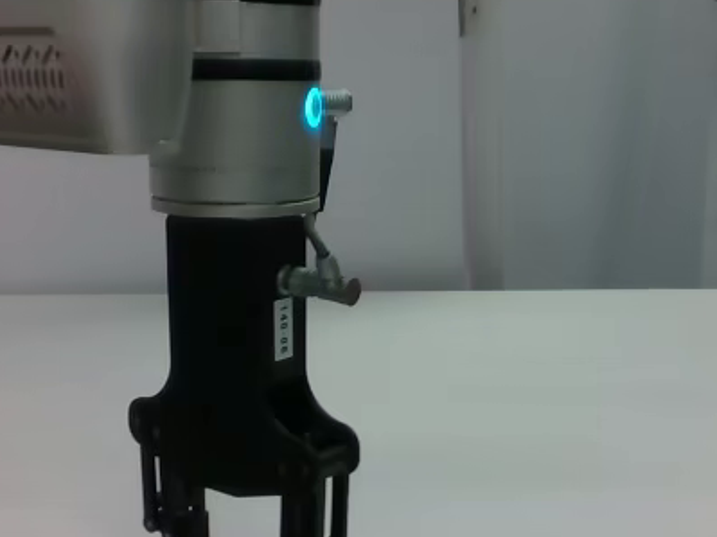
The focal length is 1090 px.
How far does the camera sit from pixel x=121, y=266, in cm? approx. 83.0 centimetres
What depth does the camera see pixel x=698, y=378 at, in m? approx. 0.602 metres
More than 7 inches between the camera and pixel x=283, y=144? yes
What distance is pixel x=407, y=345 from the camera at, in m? approx. 0.677 metres
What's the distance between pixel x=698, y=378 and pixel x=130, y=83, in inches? approx. 16.7 inches
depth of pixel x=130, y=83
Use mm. approx. 267 millimetres
